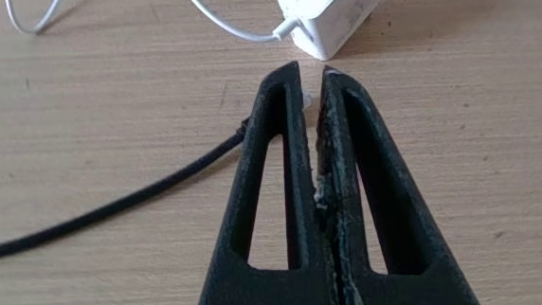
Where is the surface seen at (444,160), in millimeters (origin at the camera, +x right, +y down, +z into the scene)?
(90, 4, 324)

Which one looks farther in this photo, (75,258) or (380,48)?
(380,48)

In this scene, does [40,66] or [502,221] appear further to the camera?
[40,66]

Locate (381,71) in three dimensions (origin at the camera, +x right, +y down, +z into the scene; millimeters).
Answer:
(65, -48, 365)

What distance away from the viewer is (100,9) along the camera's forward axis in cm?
40.2

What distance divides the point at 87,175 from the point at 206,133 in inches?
2.64

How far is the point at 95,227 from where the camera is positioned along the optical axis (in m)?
0.310

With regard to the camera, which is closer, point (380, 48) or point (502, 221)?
point (502, 221)

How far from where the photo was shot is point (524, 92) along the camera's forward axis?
13.80 inches

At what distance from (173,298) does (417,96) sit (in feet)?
0.571

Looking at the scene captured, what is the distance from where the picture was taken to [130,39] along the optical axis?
1.260ft

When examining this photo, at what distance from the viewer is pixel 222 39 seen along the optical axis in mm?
383

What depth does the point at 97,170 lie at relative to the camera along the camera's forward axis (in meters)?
0.329

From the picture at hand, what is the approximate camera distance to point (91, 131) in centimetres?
34.3

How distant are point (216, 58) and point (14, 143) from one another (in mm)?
126

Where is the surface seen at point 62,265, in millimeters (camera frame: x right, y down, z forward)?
(-101, 54, 298)

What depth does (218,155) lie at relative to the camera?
0.329 meters

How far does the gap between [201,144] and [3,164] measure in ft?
0.351

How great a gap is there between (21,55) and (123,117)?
8.9 cm

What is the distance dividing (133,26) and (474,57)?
213 millimetres

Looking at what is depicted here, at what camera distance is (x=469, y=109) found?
1.129 ft
